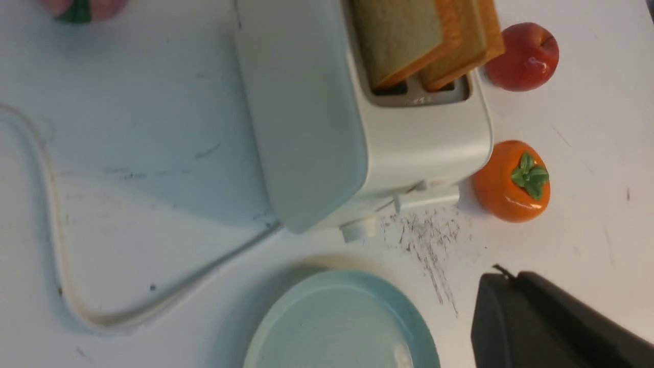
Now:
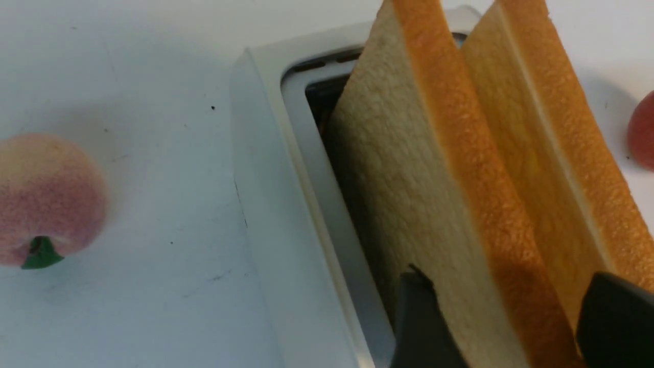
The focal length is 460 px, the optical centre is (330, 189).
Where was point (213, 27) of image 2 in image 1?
out of view
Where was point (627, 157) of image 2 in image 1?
[483, 79]
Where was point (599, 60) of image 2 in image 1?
hidden
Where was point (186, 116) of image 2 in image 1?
out of view
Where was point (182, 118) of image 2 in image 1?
out of view
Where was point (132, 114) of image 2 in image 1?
out of view
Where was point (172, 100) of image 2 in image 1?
out of view
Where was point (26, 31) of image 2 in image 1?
out of view
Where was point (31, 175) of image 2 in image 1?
out of view
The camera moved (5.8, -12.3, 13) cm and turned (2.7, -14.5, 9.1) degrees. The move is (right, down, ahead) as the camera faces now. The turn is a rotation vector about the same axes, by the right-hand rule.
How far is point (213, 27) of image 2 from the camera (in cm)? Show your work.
Match in image 1: out of view, so can't triangulate
Estimated depth ≈ 36.4 cm
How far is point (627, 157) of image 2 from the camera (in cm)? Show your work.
Match in image 1: (483, 79)
Lens distortion: small
With the camera's turn undone = (483, 79) rotated by (-2.7, 14.5, -9.1) degrees = (603, 55)
Shift in y = 55 - 157 = -102 px
Pixels from centre = 55 - 189 = -134 px
Depth = (focal length · move down - pixels from centre · move ahead) / shift = (460 · (-12.3) - (-134) · 13) / (-102) = (-5658 - (-1742)) / (-102) = -3916 / (-102) = 38.4 cm
